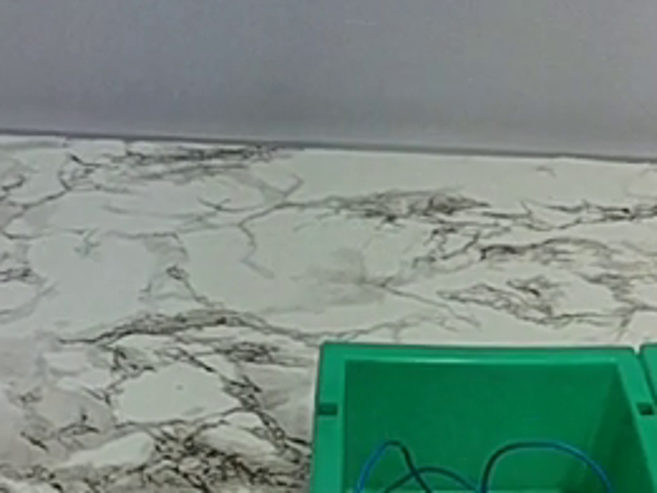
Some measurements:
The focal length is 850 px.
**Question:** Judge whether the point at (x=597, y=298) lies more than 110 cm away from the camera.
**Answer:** No

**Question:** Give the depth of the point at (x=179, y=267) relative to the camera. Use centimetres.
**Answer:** Somewhere near 48.0 cm.

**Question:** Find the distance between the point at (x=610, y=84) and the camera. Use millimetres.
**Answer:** Roughly 590 mm from the viewpoint.

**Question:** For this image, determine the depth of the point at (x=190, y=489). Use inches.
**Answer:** It's 13.9 in away.

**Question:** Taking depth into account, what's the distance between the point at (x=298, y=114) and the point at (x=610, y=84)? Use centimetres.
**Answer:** ~23.1 cm

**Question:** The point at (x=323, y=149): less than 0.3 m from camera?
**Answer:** No

